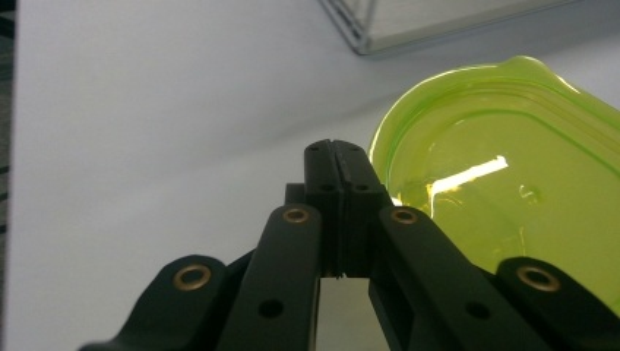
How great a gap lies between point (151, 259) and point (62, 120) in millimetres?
101

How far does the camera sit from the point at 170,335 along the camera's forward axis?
0.162ft

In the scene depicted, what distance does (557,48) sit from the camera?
0.221 meters

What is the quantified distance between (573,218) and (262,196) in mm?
156

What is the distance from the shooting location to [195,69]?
7.70 inches

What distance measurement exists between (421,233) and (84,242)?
0.486 ft

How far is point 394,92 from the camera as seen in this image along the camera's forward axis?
0.194m

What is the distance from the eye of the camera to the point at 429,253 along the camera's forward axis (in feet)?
0.214

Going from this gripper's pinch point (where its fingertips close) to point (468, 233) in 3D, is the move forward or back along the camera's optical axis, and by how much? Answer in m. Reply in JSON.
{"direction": "forward", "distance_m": 0.039}

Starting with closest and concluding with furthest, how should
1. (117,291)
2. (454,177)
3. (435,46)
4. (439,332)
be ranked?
(439,332) → (117,291) → (454,177) → (435,46)

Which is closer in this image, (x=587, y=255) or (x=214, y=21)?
(x=587, y=255)

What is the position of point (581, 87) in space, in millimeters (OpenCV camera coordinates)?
(177, -58, 205)

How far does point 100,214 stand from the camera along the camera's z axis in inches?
5.94

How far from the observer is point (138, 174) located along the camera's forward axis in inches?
6.34

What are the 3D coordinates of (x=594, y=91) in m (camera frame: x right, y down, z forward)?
(0.184, -0.055, 0.204)

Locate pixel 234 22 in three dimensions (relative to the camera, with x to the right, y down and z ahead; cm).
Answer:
(-5.2, -10.5, 21.6)

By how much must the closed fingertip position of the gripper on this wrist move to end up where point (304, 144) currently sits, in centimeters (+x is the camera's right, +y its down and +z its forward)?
(-1.3, -1.9, 6.2)

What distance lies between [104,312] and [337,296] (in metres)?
0.098

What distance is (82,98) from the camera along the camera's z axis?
0.182 m

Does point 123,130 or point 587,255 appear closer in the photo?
point 587,255

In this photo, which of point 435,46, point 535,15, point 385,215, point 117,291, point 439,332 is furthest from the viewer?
point 535,15

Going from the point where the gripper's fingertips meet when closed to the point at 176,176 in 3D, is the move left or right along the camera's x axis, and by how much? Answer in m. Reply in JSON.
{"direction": "left", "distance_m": 0.078}

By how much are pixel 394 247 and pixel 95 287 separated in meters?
0.132

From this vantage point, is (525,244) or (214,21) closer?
(525,244)

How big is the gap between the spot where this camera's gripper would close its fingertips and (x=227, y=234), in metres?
0.066

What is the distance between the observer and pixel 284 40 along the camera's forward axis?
0.210 metres

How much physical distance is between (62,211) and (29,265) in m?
0.026
